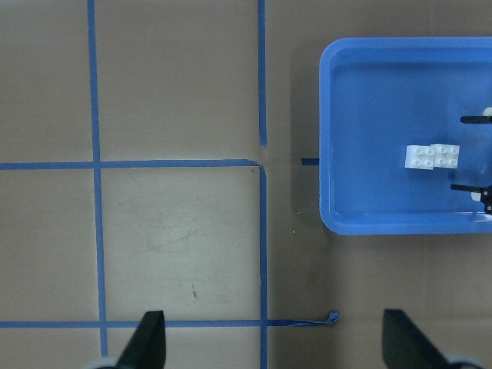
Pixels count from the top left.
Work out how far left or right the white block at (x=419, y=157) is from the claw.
That's 0.222 meters to the right.

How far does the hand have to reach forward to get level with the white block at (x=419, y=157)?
0.344 meters along the approach axis.

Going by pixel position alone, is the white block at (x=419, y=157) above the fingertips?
Yes.

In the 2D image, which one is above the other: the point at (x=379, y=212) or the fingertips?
In the 2D image, the point at (x=379, y=212) is above the fingertips.

